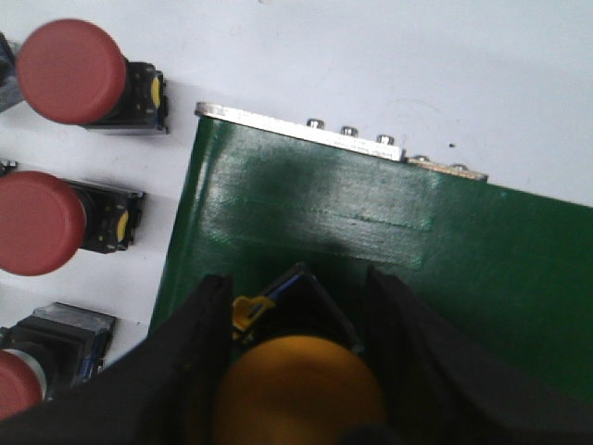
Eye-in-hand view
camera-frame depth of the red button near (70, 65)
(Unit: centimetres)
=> It's 16.3 cm away.
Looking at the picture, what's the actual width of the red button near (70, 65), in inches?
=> Roughly 1.5 in.
